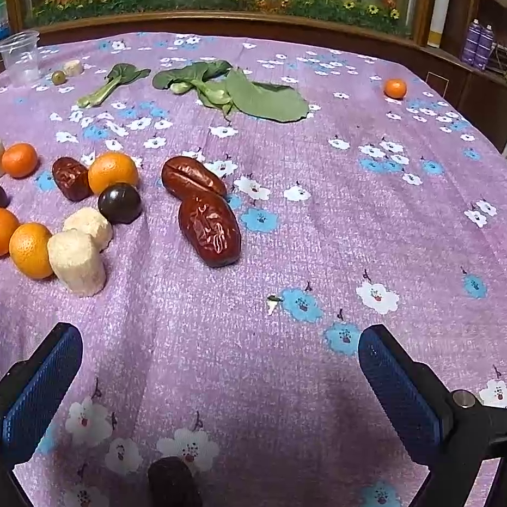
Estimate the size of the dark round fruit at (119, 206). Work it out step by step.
Real size ≈ 2.7 cm
Opposite edges: (119, 182), (119, 223)
Size in the image = 223 − 182 = 41 px
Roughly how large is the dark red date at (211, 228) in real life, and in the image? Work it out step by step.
Real size ≈ 5.0 cm
Opposite edges: (189, 195), (234, 262)
Size in the image = √((234 − 189)² + (262 − 195)²) = 81 px
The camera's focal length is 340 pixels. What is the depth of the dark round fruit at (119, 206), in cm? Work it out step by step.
Distance = focal length × real size / size in the image = 340 × 2.7 / 41 = 22.4 cm
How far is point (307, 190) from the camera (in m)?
0.254
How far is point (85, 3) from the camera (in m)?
1.113
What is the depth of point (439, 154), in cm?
32.0
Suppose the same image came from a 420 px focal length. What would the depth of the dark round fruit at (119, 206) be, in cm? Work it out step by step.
Distance = focal length × real size / size in the image = 420 × 2.7 / 41 = 27.7 cm
